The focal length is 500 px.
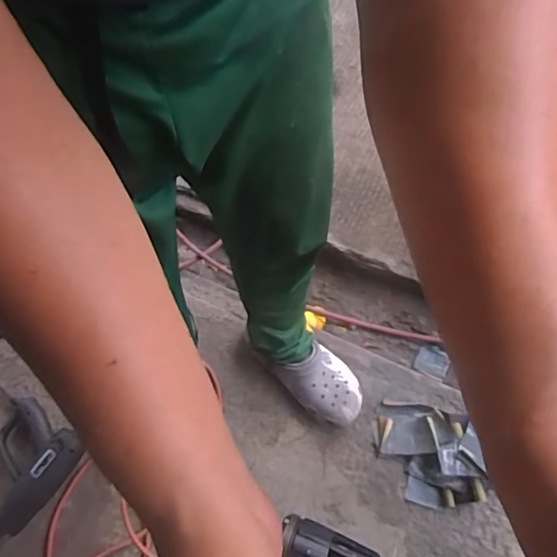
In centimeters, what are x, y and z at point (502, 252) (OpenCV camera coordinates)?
(8.9, -1.1, 20.2)

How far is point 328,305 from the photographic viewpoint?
4.030 feet

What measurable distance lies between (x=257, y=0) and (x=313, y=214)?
29.4cm

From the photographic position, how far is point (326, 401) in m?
1.009

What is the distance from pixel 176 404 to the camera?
21.4cm

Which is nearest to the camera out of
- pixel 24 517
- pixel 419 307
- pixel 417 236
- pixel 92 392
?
pixel 92 392

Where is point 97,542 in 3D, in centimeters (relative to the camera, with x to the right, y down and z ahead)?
(-33.5, 48.5, 94.3)

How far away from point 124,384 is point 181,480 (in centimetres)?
4.4

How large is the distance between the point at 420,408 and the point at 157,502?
3.091 feet

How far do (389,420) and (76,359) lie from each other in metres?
0.936

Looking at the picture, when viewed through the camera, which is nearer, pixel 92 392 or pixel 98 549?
pixel 92 392

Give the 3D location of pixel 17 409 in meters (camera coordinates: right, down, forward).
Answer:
(-0.534, 0.266, 1.020)

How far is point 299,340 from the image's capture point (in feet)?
3.252

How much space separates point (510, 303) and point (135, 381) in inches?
6.06

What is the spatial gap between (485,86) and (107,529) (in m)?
1.011

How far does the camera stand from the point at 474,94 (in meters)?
0.207

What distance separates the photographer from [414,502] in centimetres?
99.9

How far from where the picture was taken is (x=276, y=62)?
463mm

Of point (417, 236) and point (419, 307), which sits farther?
point (419, 307)

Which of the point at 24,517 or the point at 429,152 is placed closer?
the point at 429,152

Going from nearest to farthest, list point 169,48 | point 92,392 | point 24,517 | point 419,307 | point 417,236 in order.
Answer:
point 92,392 < point 417,236 < point 169,48 < point 24,517 < point 419,307

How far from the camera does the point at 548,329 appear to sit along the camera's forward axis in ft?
0.646

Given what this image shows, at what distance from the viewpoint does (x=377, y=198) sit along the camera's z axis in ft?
4.271
